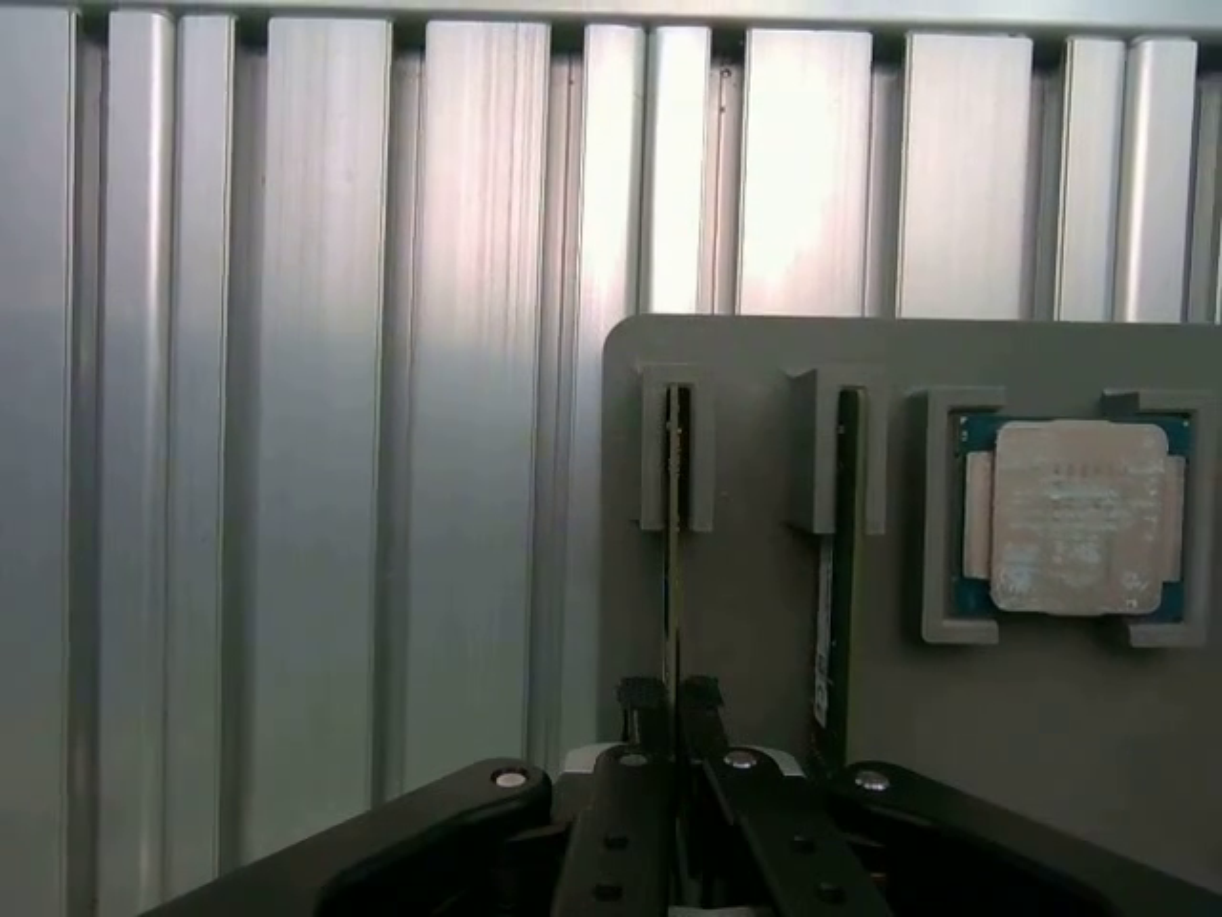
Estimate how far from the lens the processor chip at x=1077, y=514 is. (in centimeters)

16.6cm

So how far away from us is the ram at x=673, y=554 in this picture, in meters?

0.161m

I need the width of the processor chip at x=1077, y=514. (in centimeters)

3.9cm

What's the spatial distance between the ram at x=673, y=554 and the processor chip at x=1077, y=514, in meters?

0.091m

